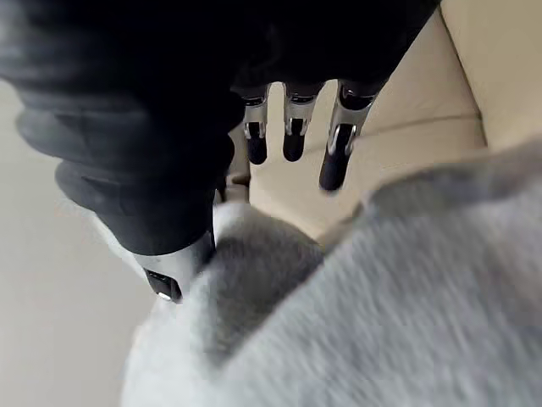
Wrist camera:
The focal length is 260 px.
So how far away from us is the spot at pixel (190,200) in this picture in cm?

6.4

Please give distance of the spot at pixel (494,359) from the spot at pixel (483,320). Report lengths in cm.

1.2

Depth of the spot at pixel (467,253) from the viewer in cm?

10.4

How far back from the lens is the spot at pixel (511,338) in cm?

7.5

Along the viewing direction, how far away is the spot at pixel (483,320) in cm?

8.0

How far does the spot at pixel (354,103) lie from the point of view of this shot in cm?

11.6

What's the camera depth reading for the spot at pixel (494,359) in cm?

7.2

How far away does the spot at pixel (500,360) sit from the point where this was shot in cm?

7.1

